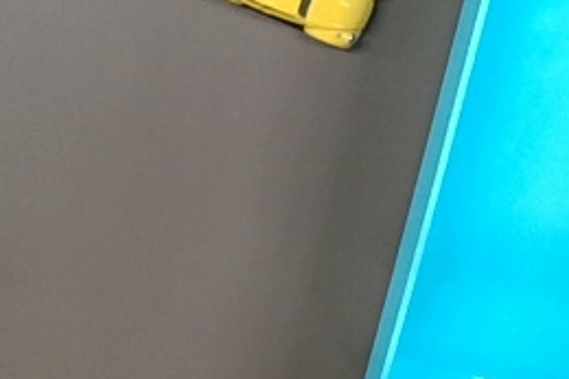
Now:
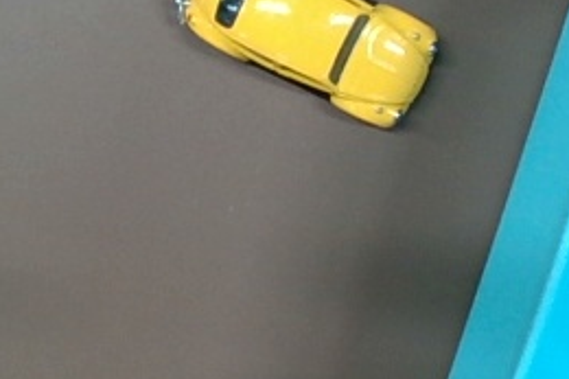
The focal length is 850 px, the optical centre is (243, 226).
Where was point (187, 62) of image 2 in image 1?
[197, 8]
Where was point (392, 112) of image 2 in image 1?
[348, 36]
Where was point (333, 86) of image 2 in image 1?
[303, 19]
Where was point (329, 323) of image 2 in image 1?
[312, 198]
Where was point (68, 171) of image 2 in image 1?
[115, 93]
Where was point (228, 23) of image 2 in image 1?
out of view
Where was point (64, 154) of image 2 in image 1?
[112, 80]
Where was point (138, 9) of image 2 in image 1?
out of view
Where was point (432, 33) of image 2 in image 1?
out of view
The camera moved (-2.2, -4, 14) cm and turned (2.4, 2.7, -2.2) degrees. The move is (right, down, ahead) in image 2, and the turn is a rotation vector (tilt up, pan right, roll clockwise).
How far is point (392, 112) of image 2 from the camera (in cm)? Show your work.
Match in image 1: (348, 36)
Lens distortion: small
With the camera's turn undone = (348, 36) rotated by (-2.4, -2.7, 2.2) degrees = (313, 77)
Parallax in x = 313 − 392 = -79 px
Pixels from centre = 313 − 243 = 70 px
Depth = (focal length × move right − pixels from centre × move ahead) ÷ parallax = (850 × (-2.2) − 70 × 14) ÷ (-79) = (-1870 − 980) ÷ (-79) = -2850 ÷ (-79) = 36.1 cm
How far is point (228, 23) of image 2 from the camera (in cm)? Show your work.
Match in image 1: out of view, so can't triangulate
Estimated depth ≈ 34.1 cm
